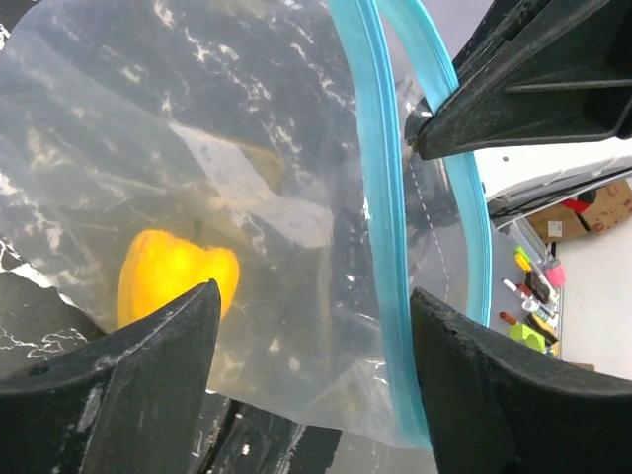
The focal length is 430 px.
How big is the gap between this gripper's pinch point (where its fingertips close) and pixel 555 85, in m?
0.115

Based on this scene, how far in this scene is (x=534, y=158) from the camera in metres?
0.431

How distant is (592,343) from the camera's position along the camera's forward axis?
7.707ft

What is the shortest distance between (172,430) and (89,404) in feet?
0.125

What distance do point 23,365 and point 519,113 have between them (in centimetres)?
32.7

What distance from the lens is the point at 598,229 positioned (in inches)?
108.87

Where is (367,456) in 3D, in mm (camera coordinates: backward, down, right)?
(-450, 234, 55)

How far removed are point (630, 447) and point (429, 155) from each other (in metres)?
0.130

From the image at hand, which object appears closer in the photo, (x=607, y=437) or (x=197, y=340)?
(x=607, y=437)

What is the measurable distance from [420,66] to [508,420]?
4.94 inches

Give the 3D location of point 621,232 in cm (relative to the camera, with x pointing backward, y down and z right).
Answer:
(-265.3, -2.7, 192.3)

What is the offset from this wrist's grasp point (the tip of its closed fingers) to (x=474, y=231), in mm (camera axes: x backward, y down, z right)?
(-40, -23, 72)

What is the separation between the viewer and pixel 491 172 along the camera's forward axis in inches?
17.15

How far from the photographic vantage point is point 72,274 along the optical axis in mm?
317

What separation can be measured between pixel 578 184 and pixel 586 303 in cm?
226.5

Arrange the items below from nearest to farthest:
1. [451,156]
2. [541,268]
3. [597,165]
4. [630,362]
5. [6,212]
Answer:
[451,156]
[6,212]
[597,165]
[541,268]
[630,362]

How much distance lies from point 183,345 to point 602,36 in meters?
0.172

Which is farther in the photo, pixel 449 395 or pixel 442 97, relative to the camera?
pixel 442 97

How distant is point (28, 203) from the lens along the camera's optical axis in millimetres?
309

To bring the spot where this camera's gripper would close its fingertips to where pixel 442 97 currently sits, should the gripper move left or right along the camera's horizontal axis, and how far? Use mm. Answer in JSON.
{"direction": "right", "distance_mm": 48}

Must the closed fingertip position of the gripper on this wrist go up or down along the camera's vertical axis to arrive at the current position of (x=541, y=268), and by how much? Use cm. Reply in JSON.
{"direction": "down", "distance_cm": 4.4}

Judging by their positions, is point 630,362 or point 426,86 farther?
point 630,362

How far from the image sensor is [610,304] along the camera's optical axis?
2414mm

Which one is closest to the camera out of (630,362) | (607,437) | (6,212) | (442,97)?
(607,437)

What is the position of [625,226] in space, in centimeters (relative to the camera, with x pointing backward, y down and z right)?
(-265.7, -6.5, 195.1)

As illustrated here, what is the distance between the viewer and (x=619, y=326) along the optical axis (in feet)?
7.552

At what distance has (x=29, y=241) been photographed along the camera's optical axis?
11.96 inches
